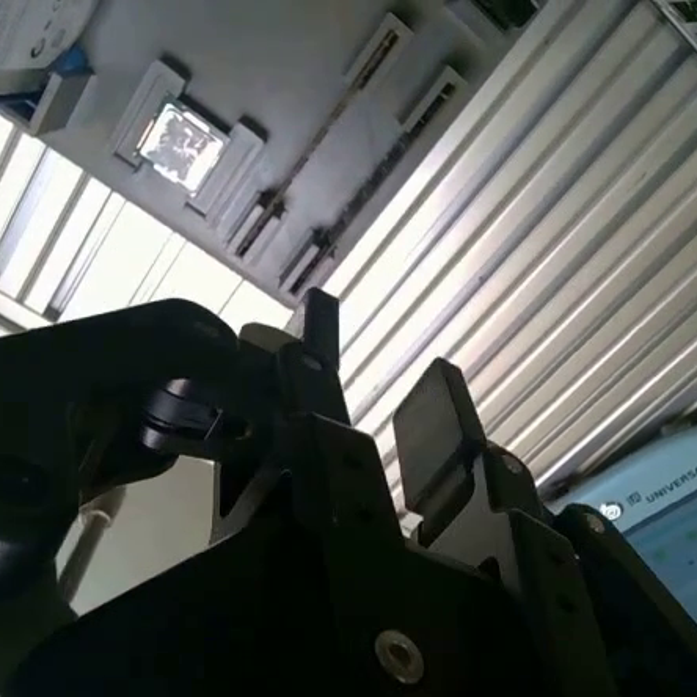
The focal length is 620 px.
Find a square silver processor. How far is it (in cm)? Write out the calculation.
Location: (182, 145)
Opposite edges: (150, 124), (212, 168)
Apparent span = √((212 - 150)² + (168 - 124)²) = 76 px
Actual span ≈ 3.7 cm
Distance from the camera = focal length × actual span / apparent span = 620 × 3.7 / 76 = 30.2 cm
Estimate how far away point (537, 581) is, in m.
0.09
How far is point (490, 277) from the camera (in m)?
0.37
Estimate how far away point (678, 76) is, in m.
0.32
